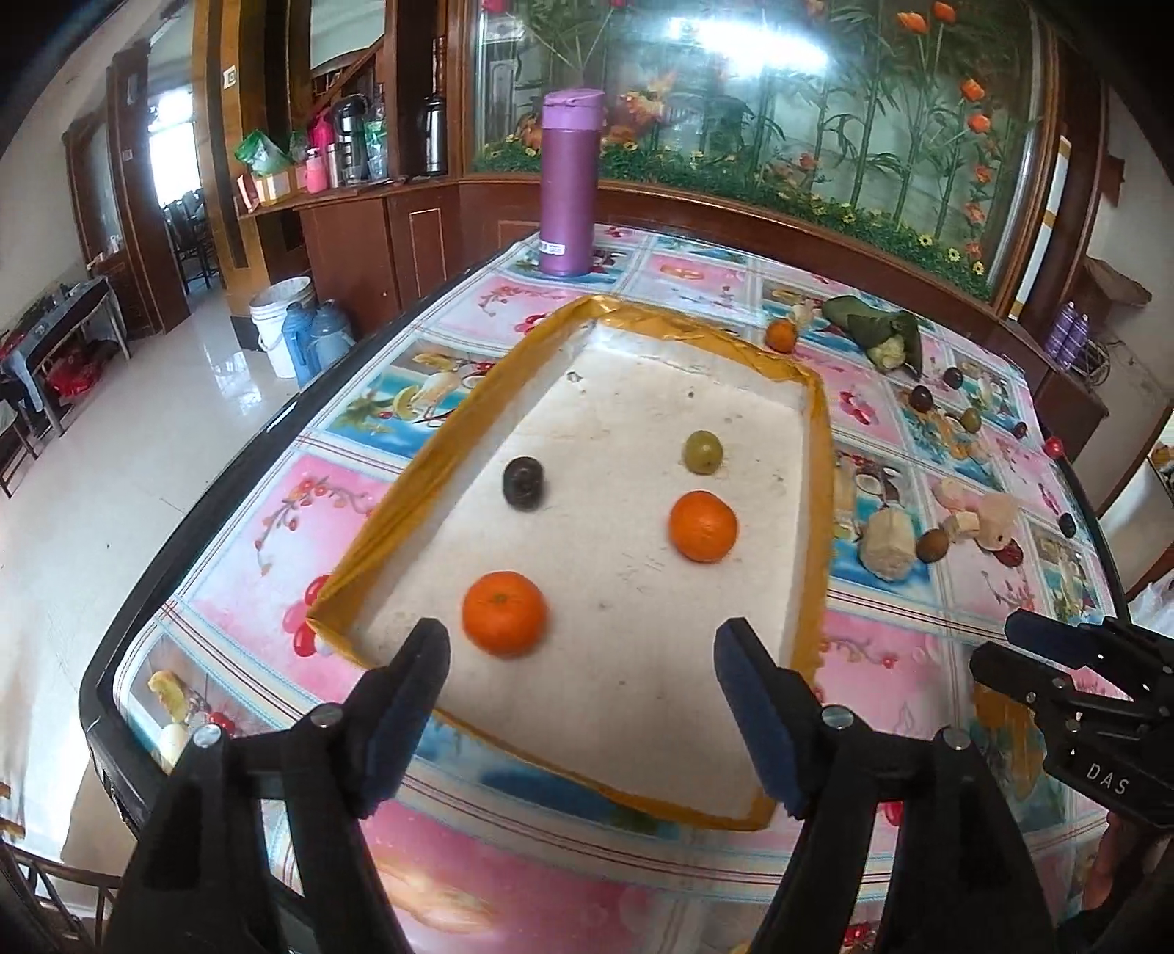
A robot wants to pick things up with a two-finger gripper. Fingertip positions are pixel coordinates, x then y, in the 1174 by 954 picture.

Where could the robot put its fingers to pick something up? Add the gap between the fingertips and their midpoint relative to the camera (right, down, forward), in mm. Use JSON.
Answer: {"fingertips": [[856, 508], [906, 599]], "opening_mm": 68, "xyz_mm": [180, 27, 224]}

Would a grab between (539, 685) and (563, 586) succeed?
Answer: No

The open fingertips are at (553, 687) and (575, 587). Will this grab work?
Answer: No

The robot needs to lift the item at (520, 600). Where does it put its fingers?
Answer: [[442, 636], [571, 613]]

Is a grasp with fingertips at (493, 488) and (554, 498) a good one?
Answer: Yes

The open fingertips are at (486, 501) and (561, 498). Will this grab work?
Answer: Yes

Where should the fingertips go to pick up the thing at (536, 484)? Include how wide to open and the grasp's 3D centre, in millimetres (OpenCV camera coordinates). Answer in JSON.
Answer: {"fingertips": [[484, 497], [563, 492]], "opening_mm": 42, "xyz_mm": [-30, -6, 237]}

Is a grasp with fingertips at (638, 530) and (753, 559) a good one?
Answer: Yes

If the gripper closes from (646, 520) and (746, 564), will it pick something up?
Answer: Yes

